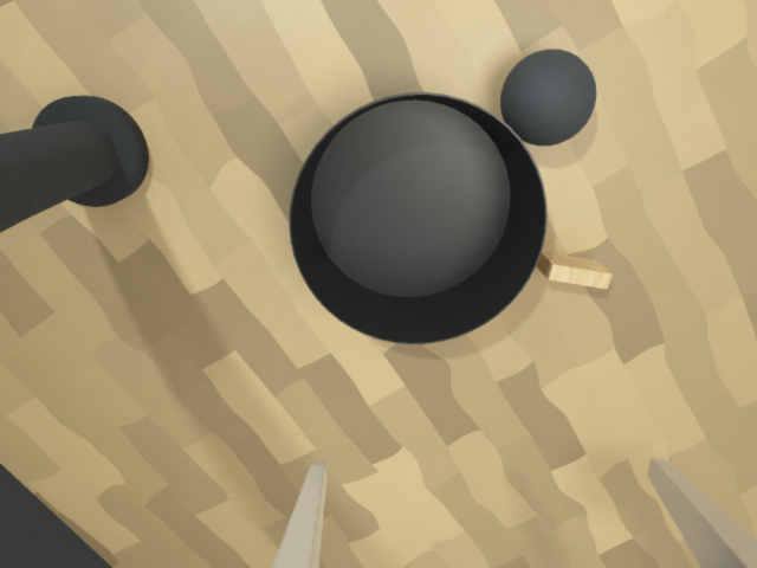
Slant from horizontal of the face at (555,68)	40°
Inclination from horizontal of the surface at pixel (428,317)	85°
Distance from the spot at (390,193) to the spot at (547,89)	15.3 cm
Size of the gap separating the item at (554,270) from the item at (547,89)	10.0 cm
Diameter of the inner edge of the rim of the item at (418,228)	18.9 cm
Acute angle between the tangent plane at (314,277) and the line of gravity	3°
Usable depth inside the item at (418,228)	8.1 cm
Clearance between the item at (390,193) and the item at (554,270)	3.5 cm
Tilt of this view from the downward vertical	21°
